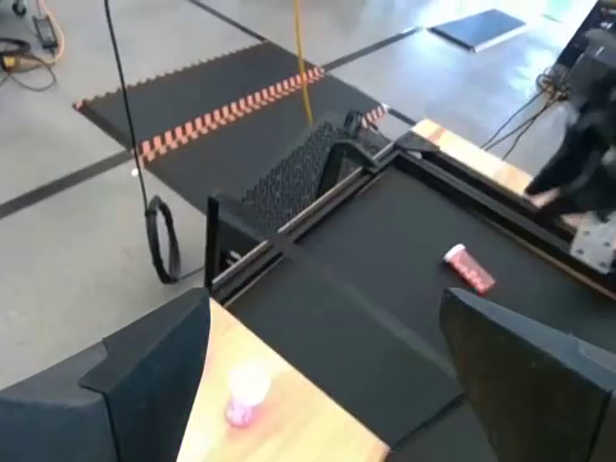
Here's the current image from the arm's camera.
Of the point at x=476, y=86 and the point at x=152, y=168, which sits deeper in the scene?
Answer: The point at x=476, y=86 sits farther back.
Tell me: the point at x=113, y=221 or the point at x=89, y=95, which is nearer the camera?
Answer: The point at x=113, y=221 is nearer.
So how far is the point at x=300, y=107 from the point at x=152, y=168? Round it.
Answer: 0.9 m or so.
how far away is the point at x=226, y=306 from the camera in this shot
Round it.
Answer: The camera is 0.4 m from the point at x=226, y=306.
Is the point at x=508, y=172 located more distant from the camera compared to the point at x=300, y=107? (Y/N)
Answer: N.
